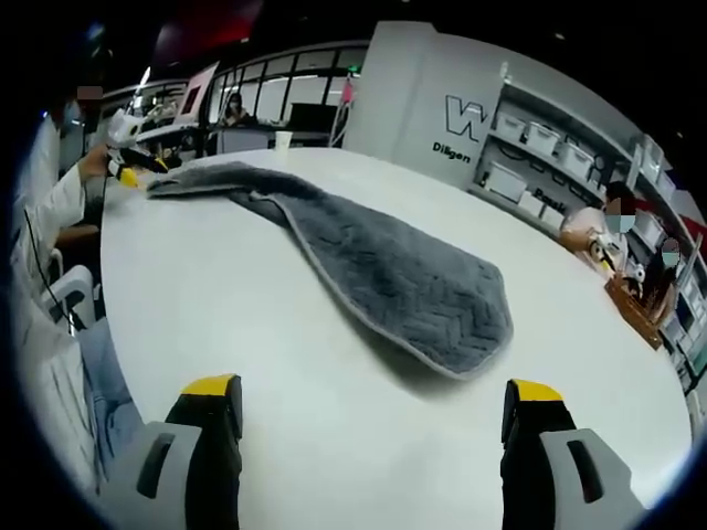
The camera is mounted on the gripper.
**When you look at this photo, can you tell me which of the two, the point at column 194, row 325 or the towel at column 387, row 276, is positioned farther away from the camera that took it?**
towel at column 387, row 276

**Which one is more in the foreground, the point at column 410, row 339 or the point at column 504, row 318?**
point at column 410, row 339

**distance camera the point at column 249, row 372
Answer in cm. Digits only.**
13.8

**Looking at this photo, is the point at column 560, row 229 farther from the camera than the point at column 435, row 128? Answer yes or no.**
No.

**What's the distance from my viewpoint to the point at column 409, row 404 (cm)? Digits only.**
14.8

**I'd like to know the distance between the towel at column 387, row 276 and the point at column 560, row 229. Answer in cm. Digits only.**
248.9

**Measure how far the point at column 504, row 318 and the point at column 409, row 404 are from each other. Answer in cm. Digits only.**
14.8

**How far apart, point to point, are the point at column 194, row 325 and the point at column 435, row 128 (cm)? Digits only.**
290.4

